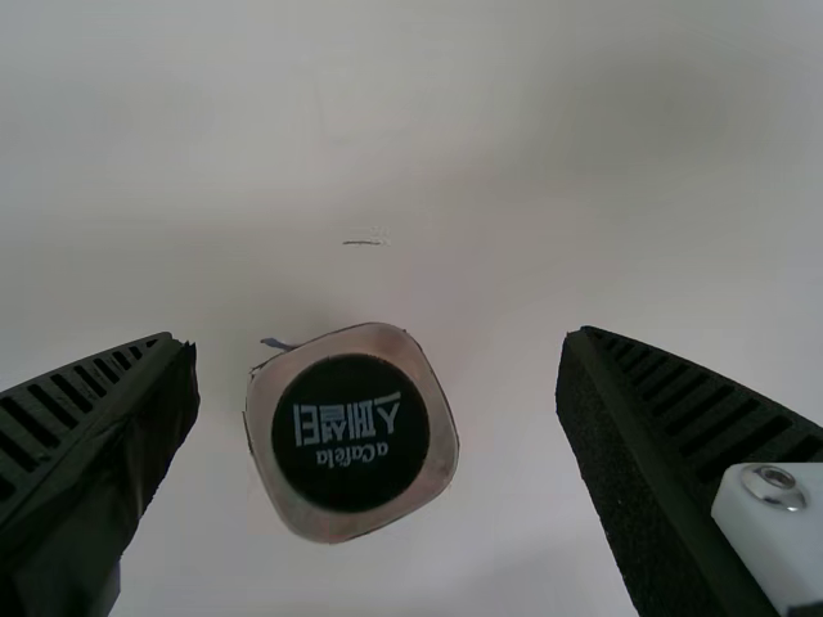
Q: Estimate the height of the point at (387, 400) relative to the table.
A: 0.163m
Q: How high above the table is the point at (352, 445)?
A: 0.163m
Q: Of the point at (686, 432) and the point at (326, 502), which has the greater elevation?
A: the point at (686, 432)
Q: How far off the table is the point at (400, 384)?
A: 0.162m
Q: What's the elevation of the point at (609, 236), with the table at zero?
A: 0.000m
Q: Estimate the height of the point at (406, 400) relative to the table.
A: 0.162m
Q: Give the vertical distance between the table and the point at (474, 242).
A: 0.000m
